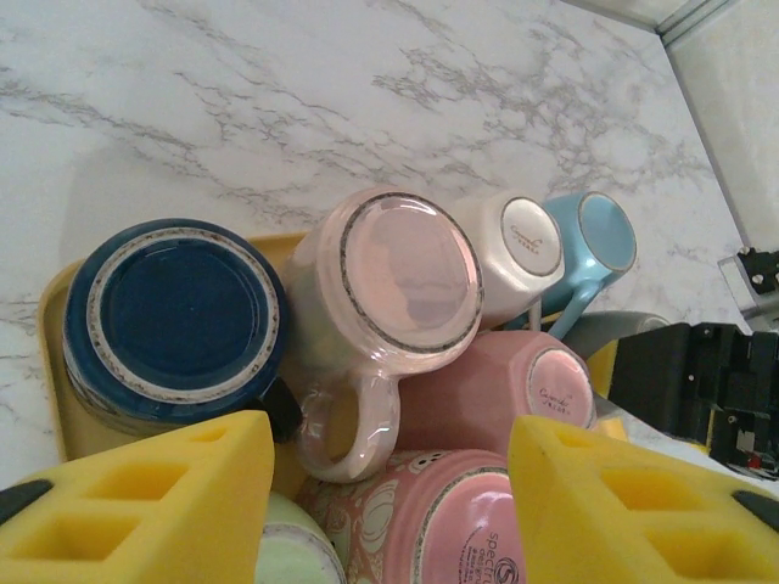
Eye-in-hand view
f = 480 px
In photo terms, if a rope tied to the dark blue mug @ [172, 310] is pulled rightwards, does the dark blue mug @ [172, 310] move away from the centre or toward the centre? Toward the centre
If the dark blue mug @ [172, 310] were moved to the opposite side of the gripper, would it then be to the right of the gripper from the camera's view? Yes
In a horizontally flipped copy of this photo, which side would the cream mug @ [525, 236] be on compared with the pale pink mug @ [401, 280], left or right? Left
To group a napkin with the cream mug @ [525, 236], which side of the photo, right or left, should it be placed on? Right
